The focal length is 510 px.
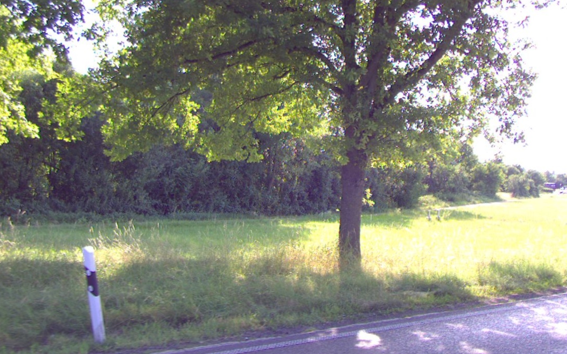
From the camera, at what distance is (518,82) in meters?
14.5

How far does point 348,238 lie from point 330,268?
2.58m

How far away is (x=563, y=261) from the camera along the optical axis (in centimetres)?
1266

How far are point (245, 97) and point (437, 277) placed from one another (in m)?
7.77

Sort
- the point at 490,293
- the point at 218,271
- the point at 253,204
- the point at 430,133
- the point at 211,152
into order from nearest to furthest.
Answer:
the point at 490,293 < the point at 218,271 < the point at 430,133 < the point at 211,152 < the point at 253,204

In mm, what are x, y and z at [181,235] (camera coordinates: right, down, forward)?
(-4147, 2271, 20383)

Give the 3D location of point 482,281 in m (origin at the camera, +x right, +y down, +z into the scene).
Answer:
(3.69, 1.88, 9.69)

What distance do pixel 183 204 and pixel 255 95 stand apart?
18.5 meters

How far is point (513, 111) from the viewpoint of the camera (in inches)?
575

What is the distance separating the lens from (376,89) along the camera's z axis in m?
12.1

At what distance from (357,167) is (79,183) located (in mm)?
20862

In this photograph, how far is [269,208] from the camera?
1564 inches

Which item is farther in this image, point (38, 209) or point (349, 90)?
point (38, 209)

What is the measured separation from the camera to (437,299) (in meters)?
8.14

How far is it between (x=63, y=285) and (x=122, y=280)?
1.05m

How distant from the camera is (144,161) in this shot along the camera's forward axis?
1220 inches

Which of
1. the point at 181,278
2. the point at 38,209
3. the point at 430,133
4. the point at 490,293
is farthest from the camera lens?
the point at 38,209

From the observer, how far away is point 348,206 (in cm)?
1293

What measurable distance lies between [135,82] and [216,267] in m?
3.96

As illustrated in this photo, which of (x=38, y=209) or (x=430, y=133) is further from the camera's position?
(x=38, y=209)

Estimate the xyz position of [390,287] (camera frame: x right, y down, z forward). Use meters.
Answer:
(1.86, 1.87, 9.00)

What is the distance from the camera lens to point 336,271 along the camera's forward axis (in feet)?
31.6

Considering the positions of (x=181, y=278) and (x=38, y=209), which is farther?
(x=38, y=209)
